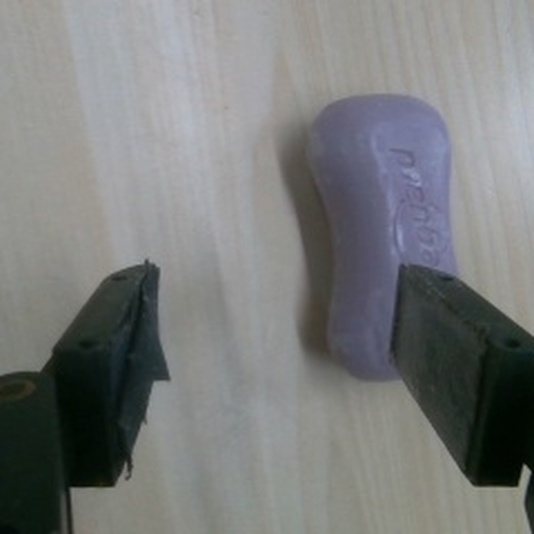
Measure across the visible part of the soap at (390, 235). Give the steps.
True size ~ 3.6 cm
Opposite edges: (333, 242), (450, 229)
Size in the image = sqrt((450 - 333)**2 + (242 - 229)**2) = 118 px
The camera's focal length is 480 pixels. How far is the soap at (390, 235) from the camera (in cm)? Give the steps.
Distance from the camera = focal length * true size / size in the image = 480 * 3.6 / 118 = 14.6 cm
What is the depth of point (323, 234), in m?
0.173
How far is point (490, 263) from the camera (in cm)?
20.1
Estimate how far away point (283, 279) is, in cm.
16.8
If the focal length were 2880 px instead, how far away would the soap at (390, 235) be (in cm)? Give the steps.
Distance from the camera = focal length * true size / size in the image = 2880 * 3.6 / 118 = 87.9 cm
